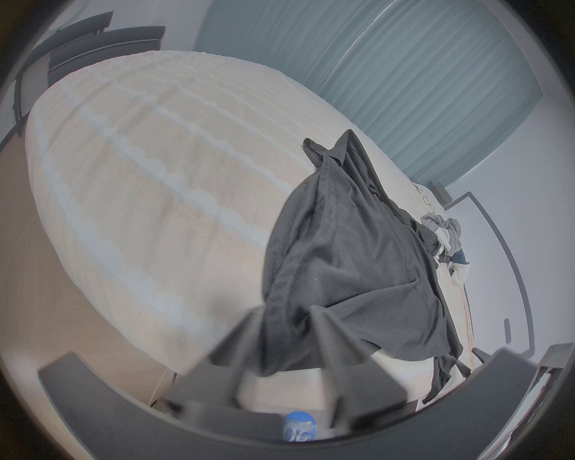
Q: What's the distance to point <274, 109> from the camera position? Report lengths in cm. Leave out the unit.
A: 28.5
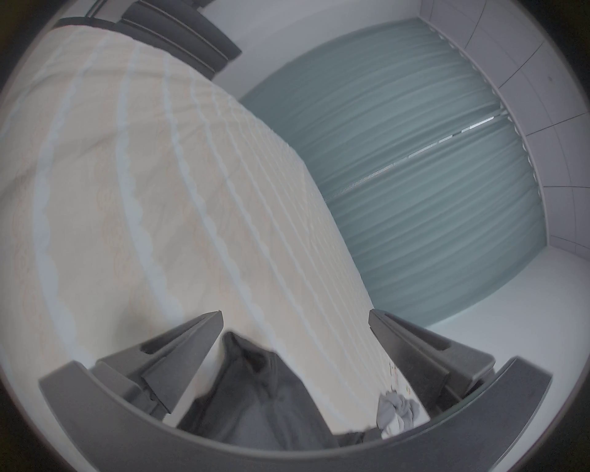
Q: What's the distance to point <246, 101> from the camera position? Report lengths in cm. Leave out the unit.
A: 153.6
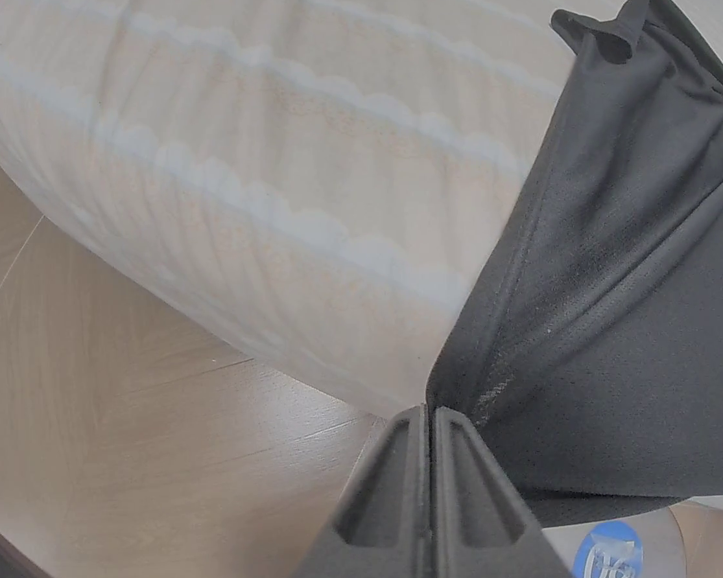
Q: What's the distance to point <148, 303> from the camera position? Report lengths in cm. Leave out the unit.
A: 53.9
